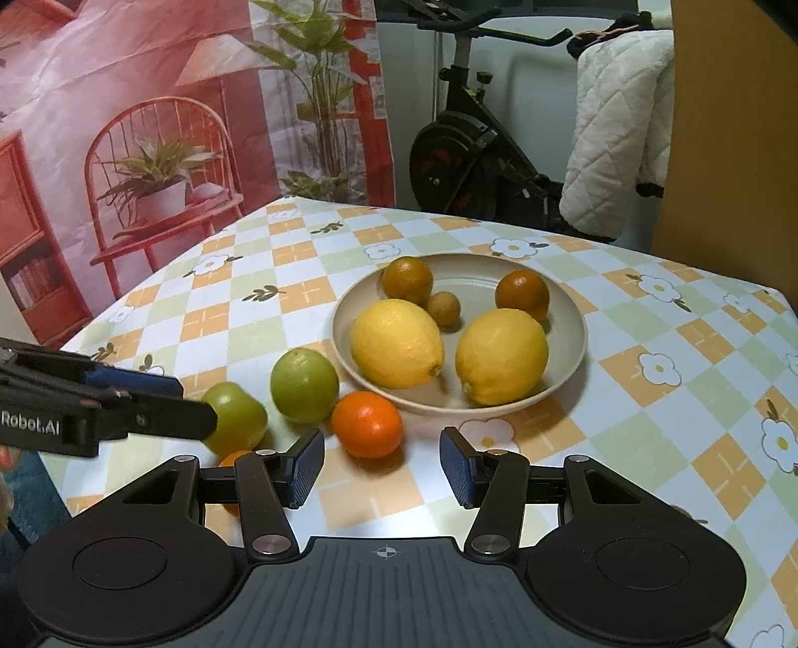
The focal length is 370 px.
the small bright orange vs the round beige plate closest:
The small bright orange
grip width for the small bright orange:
4 centimetres
